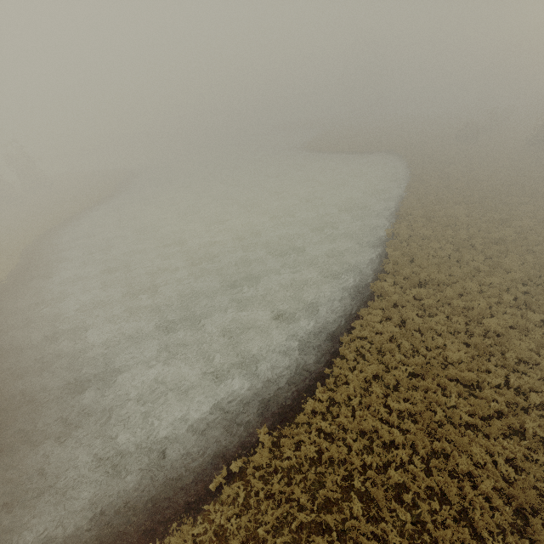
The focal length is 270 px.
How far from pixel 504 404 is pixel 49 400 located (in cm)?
1975

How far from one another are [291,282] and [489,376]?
11.5 meters

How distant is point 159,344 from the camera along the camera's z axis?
15.5m

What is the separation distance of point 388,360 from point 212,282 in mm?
12664

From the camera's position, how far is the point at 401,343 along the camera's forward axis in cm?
1319

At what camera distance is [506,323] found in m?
13.5

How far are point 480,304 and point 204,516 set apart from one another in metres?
15.6

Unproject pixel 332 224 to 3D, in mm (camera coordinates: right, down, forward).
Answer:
(5736, -4452, 25672)

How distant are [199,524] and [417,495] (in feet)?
22.9

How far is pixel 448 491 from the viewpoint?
8.51 metres

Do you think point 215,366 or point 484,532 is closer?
point 484,532

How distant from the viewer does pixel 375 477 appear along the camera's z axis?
30.1 ft

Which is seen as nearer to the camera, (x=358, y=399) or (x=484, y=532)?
(x=484, y=532)

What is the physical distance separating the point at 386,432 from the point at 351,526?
3.05 meters

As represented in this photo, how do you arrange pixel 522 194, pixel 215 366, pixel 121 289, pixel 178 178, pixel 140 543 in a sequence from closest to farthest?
1. pixel 140 543
2. pixel 215 366
3. pixel 121 289
4. pixel 522 194
5. pixel 178 178

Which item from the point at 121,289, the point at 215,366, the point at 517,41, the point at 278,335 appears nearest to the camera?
the point at 215,366

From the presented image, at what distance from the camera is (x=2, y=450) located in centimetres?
1134

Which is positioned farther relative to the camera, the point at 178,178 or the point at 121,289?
the point at 178,178
